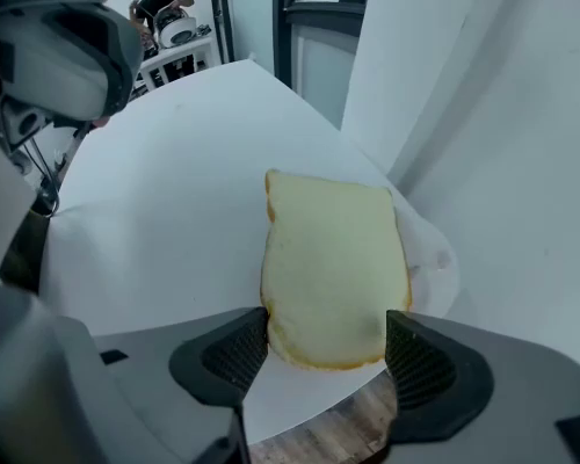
Query: the depth at the surface at (442,310)?
Result: 0.143 m
Query: the depth at the surface at (372,100)?
Result: 0.160 m
Query: the depth at the surface at (428,121)?
Result: 0.124 m
Query: the depth at the surface at (278,272)?
Result: 0.109 m
Query: the depth at the surface at (377,74)?
Result: 0.134 m
